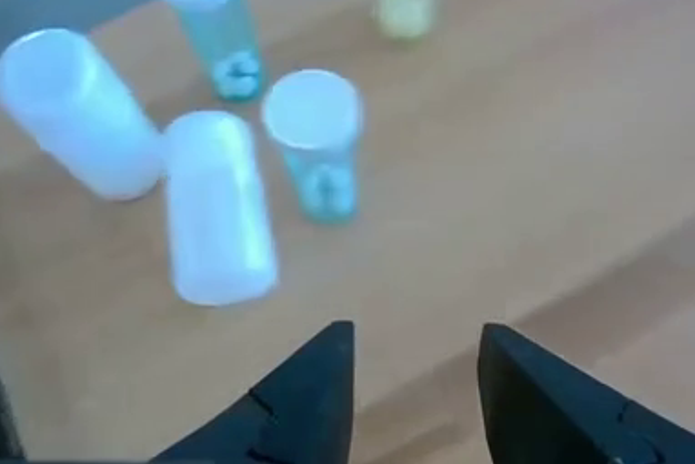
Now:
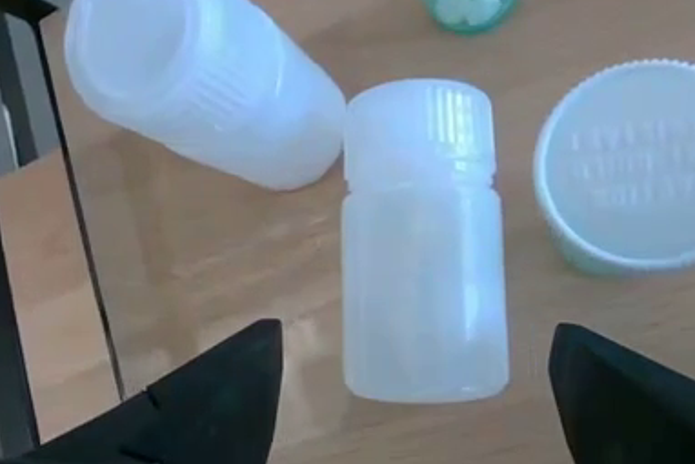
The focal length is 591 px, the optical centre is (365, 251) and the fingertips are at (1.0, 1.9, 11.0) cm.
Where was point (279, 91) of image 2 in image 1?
[127, 125]
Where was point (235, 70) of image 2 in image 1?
[103, 104]
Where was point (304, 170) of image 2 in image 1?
[139, 183]
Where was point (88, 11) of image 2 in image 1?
[12, 67]
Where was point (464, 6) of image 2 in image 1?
[234, 86]
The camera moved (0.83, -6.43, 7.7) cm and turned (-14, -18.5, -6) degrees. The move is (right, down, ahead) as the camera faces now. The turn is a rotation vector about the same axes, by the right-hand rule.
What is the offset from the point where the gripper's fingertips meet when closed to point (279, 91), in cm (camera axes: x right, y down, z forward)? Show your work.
Match in image 1: (127, 125)
Lens distortion: small
Without the rotation = (127, 125) rotated by (14, 18.5, 6) degrees = (341, -38)
Parallax in y = -38 - 91 = -129 px
Pixels from centre = -38 - 251 = -289 px
Depth = (focal length × move down - pixels from centre × move ahead) / parallax = (591 × (-6.43) - (-289) × 7.7) / (-129) = (-3800.13 - (-2225.3)) / (-129) = -1574.83 / (-129) = 12.2 cm
Right of the camera = (x - centre x) × depth / focal length = (279 - 365) × 12.2 / 591 = -1.8 cm
Down from the camera = (y - centre y) × depth / focal length = (91 - 251) × 12.2 / 591 = -3.3 cm
Offset = (right, down, depth) - fingertips = (-1.8, -3.3, 12.2) - (1.0, 1.9, 11.0) = (-2.8, -5.2, 1.2) cm
Between the fingers? no
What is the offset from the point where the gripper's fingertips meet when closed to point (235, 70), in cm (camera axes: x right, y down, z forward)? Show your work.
Match in image 1: (103, 104)
Lens distortion: small
Without the rotation = (103, 104) rotated by (14, 18.5, 6) degrees = (319, -61)
Parallax in y = -61 - 70 = -131 px
Pixels from centre = -61 - 251 = -312 px
Depth = (focal length × move down - pixels from centre × move ahead) / parallax = (591 × (-6.43) - (-312) × 7.7) / (-131) = (-3800.13 - (-2402.4)) / (-131) = -1397.73 / (-131) = 10.7 cm
Right of the camera = (x - centre x) × depth / focal length = (235 - 365) × 10.7 / 591 = -2.4 cm
Down from the camera = (y - centre y) × depth / focal length = (70 - 251) × 10.7 / 591 = -3.3 cm
Offset = (right, down, depth) - fingertips = (-2.4, -3.3, 10.7) - (1.0, 1.9, 11.0) = (-3.4, -5.2, -0.3) cm
Between the fingers? no
